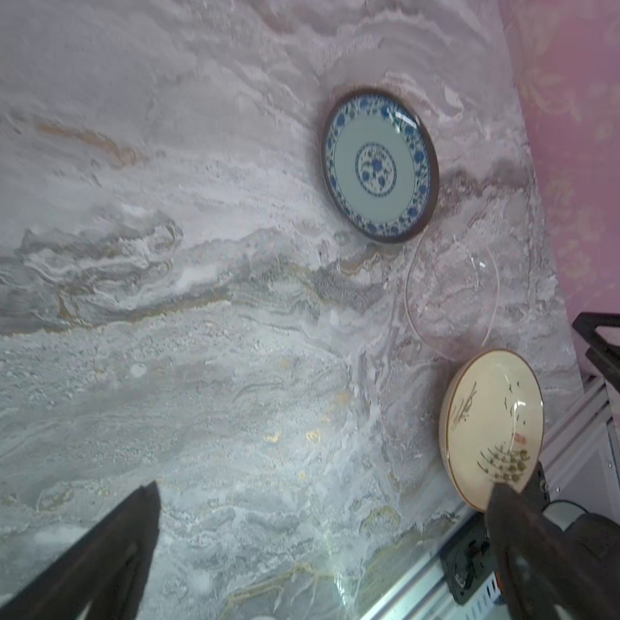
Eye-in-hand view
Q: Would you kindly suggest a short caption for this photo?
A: Tableware on a marbled surface
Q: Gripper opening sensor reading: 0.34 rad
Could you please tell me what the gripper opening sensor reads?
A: 0.34 rad
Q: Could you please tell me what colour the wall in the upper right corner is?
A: The wall in the upper right corner is pink.
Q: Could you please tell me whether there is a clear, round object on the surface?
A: Yes, there is.
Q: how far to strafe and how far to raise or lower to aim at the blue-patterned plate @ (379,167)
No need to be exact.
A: The planar move that aligns the end effector with the blue-patterned plate @ (379,167) is 7cm to the right and 4cm up.
